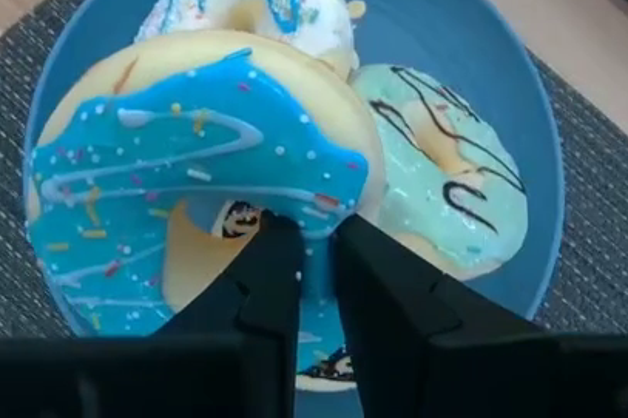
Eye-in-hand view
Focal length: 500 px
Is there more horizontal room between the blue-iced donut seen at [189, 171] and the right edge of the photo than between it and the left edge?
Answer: yes
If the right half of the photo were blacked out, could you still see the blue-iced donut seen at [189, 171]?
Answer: yes
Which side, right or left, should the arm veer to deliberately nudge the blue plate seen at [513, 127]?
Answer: right
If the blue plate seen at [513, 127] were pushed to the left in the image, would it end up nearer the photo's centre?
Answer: yes
